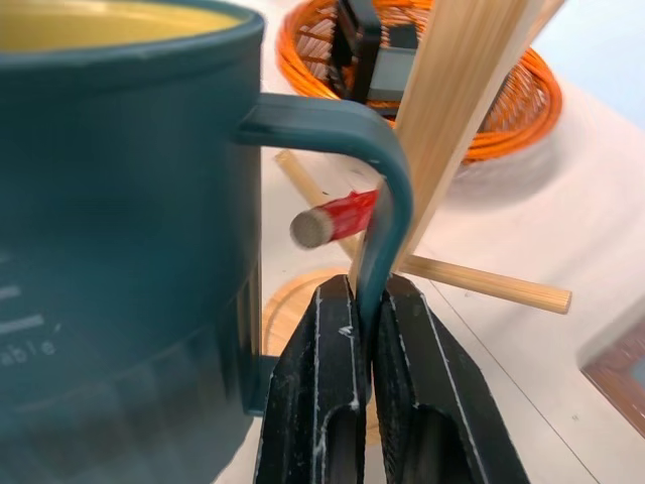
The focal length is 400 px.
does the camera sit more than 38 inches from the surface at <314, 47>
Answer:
no
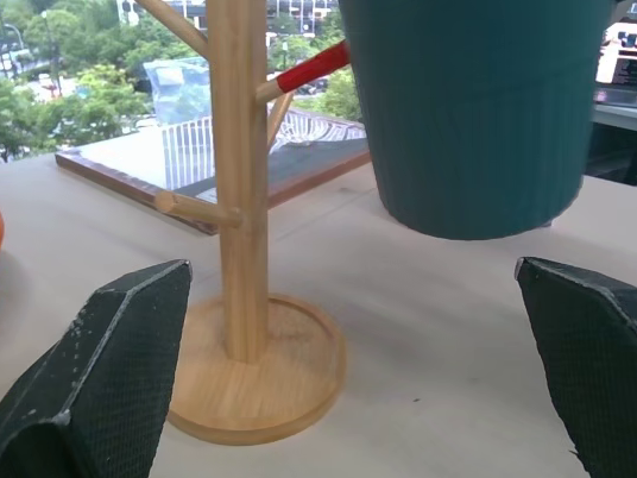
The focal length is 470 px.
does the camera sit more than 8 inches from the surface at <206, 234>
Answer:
yes
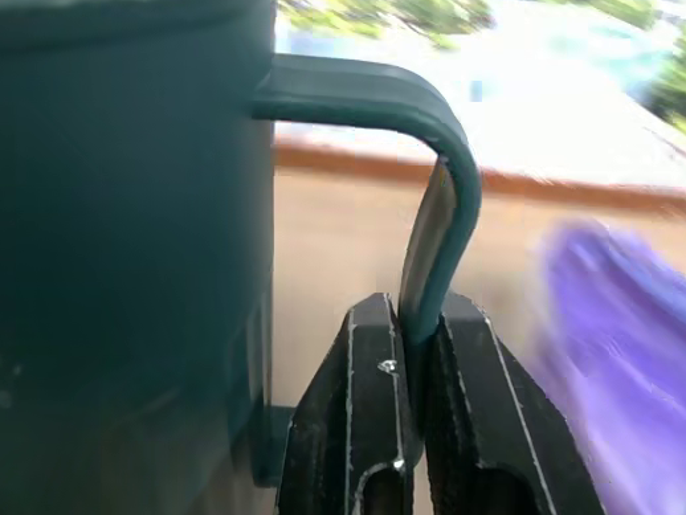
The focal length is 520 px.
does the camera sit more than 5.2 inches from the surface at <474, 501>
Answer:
no
